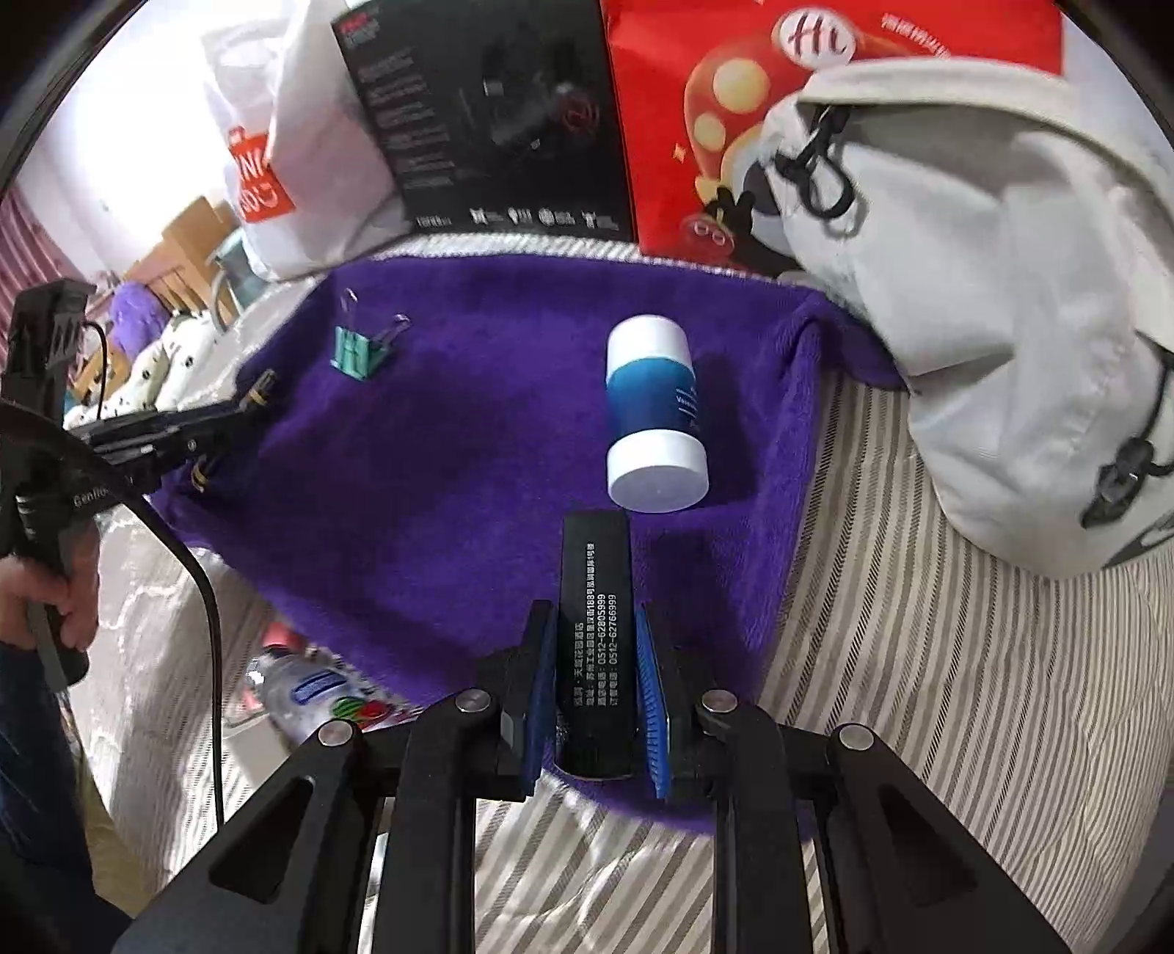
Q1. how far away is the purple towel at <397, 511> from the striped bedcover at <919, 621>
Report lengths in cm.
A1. 22.9 centimeters

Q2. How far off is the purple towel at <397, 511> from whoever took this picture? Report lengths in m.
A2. 0.194 meters

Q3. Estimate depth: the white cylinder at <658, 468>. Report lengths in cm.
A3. 14.5 centimeters

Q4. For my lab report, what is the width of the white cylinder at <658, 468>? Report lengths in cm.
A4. 3.1 centimeters

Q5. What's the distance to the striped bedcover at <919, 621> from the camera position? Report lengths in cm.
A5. 13.9 centimeters

